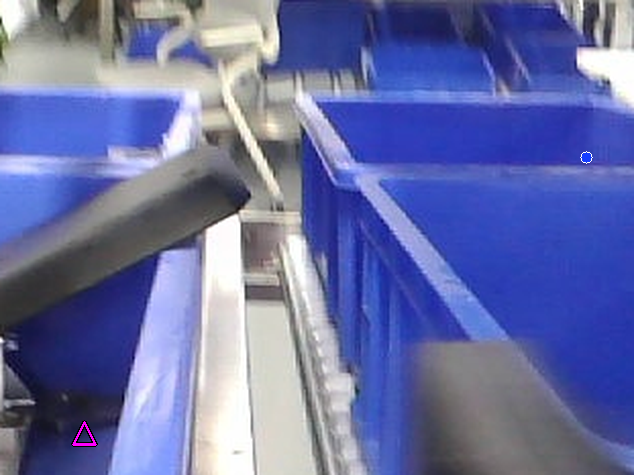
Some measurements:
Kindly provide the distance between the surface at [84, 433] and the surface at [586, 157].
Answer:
22.6 inches
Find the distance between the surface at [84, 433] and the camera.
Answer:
25.6 inches
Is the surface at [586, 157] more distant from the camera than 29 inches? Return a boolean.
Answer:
True
